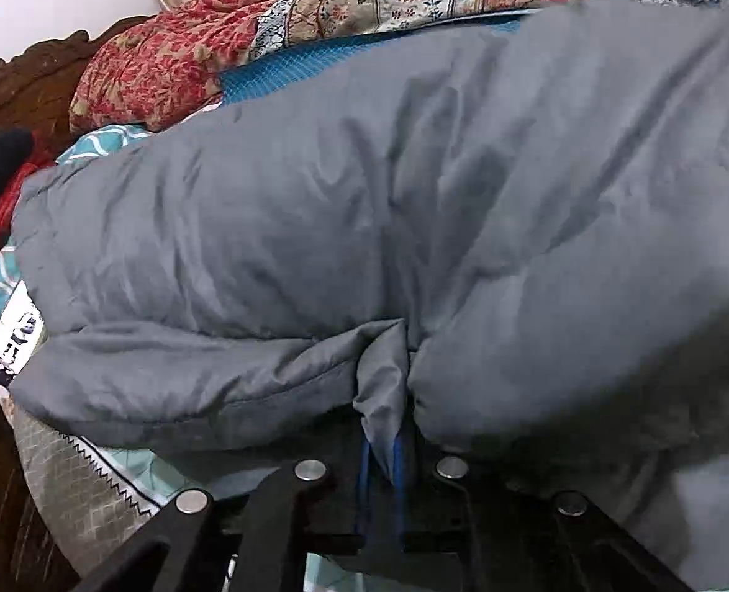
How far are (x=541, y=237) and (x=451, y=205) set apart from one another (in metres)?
0.025

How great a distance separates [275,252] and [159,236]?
0.053 meters

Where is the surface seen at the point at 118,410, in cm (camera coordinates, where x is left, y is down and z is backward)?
(8.7, 4.0, -10.9)

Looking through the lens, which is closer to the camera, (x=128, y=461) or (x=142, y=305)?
(x=142, y=305)

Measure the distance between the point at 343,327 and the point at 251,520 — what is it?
0.215 feet

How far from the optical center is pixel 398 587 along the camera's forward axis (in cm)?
10.4

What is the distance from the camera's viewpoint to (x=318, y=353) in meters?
0.108

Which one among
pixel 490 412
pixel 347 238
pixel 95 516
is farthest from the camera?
pixel 95 516

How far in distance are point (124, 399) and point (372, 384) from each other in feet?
0.283

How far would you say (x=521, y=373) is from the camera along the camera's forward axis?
0.258ft

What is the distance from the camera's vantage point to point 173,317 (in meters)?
0.122

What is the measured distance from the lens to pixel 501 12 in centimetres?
42.0

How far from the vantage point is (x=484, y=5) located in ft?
1.393

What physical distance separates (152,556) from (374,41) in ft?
2.259

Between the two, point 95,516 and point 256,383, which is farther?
point 95,516

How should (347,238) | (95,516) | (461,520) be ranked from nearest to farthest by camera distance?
(461,520), (347,238), (95,516)

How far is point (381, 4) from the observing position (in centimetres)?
49.1

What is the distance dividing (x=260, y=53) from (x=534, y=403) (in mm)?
775

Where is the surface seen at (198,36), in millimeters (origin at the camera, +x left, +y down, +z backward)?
(416, -633, -707)

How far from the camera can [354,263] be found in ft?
0.351

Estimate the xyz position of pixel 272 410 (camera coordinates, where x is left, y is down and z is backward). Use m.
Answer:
(0.027, 0.034, -0.107)

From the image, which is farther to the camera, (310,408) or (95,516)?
(95,516)

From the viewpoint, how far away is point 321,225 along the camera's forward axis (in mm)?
105
